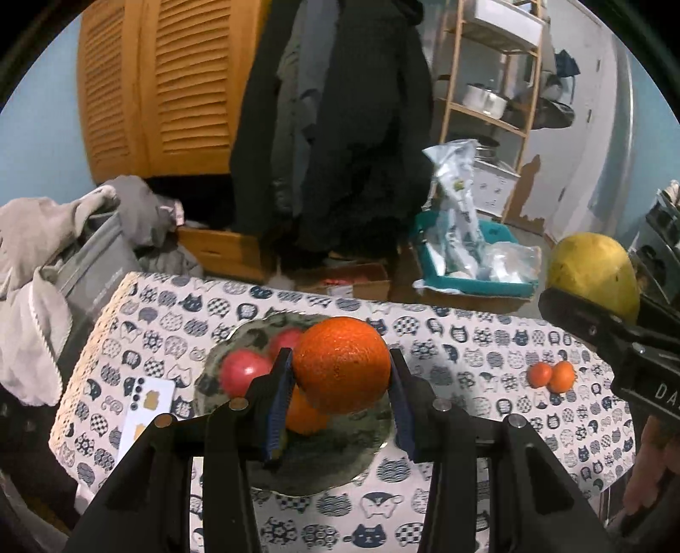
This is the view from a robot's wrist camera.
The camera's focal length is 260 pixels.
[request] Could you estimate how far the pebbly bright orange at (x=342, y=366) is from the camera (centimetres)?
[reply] 9.6 cm, roughly.
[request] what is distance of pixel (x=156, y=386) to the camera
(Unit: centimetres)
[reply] Its depth is about 29.5 cm.
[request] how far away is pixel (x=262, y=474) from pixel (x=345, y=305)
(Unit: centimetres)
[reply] approx 28.2 cm
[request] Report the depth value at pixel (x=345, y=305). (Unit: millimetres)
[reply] Pixel (x=345, y=305) sits about 422 mm away.
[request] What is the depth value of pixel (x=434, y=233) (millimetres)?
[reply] Close to 670 mm.
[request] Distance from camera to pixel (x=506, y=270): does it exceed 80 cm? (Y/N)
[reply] N
